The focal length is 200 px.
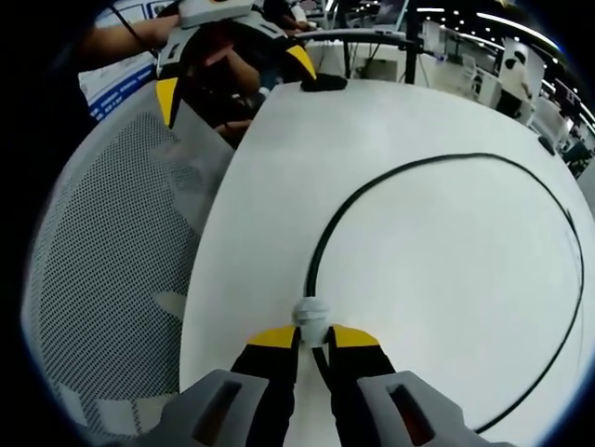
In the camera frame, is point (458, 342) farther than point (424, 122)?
No

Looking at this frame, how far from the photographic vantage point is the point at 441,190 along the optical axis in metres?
0.17

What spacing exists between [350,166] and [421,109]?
0.25m

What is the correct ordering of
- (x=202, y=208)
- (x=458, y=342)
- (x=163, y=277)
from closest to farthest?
(x=458, y=342)
(x=163, y=277)
(x=202, y=208)

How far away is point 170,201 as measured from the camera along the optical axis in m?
0.19

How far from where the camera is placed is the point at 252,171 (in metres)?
0.22

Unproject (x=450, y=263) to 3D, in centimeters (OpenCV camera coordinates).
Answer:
(12.2, 2.7, 13.3)

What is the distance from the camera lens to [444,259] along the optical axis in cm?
13.6

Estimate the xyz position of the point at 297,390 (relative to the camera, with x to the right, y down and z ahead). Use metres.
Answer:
(-0.006, 0.108, 0.101)

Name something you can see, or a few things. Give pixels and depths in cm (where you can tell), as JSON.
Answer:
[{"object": "grey mesh chair", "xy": [112, 243]}, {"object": "cable gland", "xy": [310, 313]}, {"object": "table", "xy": [418, 307], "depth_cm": 12.1}]

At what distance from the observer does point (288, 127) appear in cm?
26.3

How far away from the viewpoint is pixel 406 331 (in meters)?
0.11

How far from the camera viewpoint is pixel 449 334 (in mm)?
104

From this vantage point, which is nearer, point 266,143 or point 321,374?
point 321,374

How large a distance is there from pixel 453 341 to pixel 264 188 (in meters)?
0.22

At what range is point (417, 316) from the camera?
0.12 m

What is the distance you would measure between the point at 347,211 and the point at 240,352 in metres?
0.15

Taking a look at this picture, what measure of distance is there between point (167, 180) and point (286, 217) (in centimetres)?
15.5
